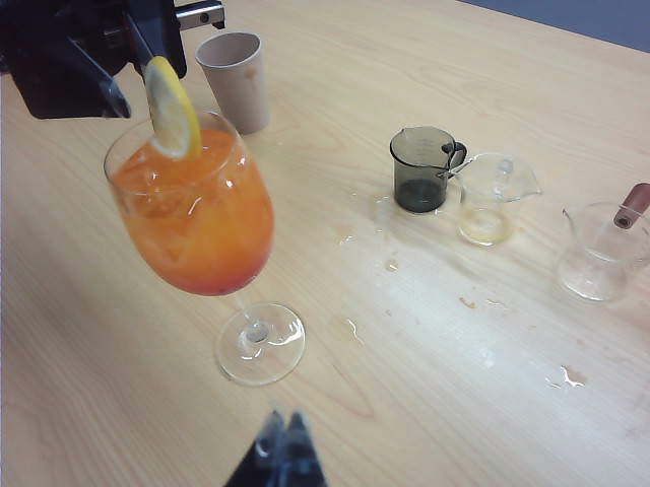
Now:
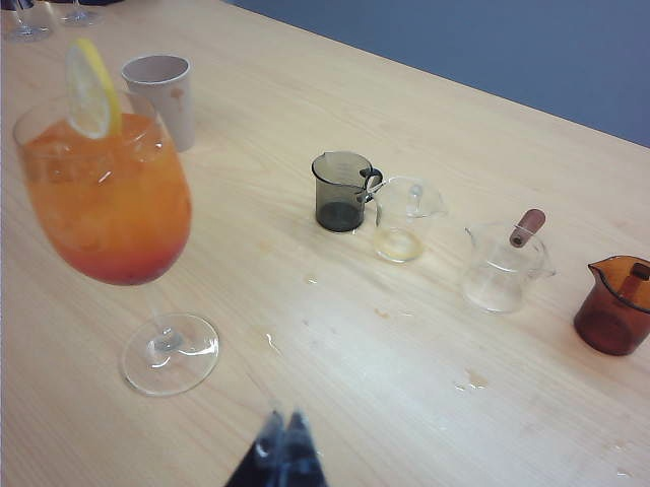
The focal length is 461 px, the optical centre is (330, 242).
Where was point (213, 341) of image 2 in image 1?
[299, 331]
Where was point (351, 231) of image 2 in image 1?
[433, 211]
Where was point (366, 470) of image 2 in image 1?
[454, 468]
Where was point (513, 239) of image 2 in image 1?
[618, 220]
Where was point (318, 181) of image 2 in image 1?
[397, 162]
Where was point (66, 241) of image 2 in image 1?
[161, 266]
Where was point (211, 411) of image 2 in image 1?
[301, 402]
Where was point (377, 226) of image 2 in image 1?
[461, 206]
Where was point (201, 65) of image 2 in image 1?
[272, 32]
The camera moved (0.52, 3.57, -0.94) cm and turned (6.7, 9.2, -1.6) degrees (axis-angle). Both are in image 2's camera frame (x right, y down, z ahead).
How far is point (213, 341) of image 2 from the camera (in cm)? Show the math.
Same point in image 1: (299, 331)
Lens distortion: small
With the camera's turn undone = (299, 331) rotated by (-6.7, -9.2, 1.6) degrees = (218, 390)
Disparity in y = 390 - 341 = 49 px
Pixels from centre = 390 - 242 = 148 px
Depth = (focal length * move down - pixels from centre * move ahead) / disparity = (461 * 3.57 - 148 * (-0.94)) / 49 = (1645.77 - (-139.12)) / 49 = 1784.89 / 49 = 36.4 cm
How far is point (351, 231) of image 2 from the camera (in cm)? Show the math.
Same point in image 1: (433, 211)
Lens distortion: small
With the camera's turn undone = (433, 211) rotated by (-6.7, -9.2, 1.6) degrees = (357, 267)
Disparity in y = 267 - 231 = 36 px
Pixels from centre = 267 - 242 = 25 px
Depth = (focal length * move down - pixels from centre * move ahead) / disparity = (461 * 3.57 - 25 * (-0.94)) / 36 = (1645.77 - (-23.5)) / 36 = 1669.27 / 36 = 46.4 cm
